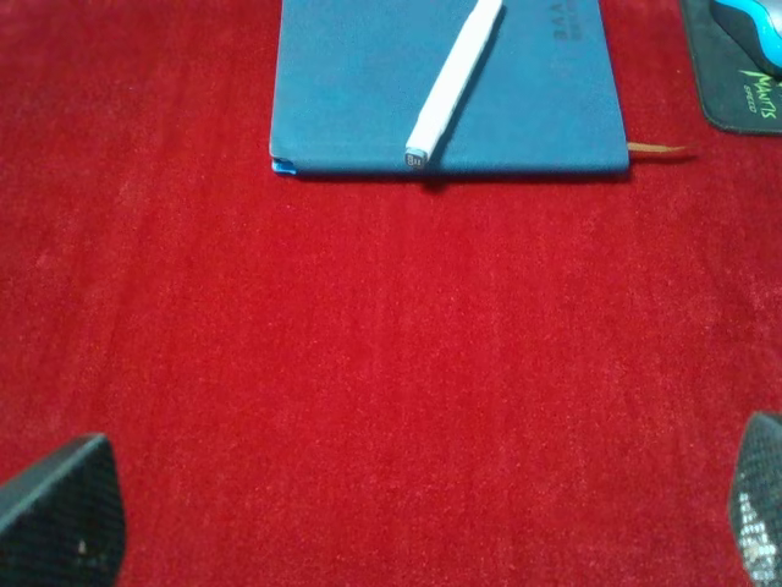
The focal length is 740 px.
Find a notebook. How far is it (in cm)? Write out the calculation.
Pixel: (354, 86)
Edge pixels: (275, 88), (615, 88)
Span in pixels = 615 - 275 = 340 px
Real span ≈ 21.0 cm
Depth = focal length * real span / span in pixels = 740 * 21.0 / 340 = 45.7 cm
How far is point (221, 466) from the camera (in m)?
0.35
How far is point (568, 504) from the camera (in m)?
0.35
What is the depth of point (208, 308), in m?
0.40
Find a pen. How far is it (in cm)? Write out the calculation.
Pixel: (453, 77)
Edge pixels: (438, 74), (464, 87)
Span in pixels = sqrt((464 - 438)^2 + (87 - 74)^2) = 29 px
Real span ≈ 1.8 cm
Depth = focal length * real span / span in pixels = 740 * 1.8 / 29 = 45.9 cm
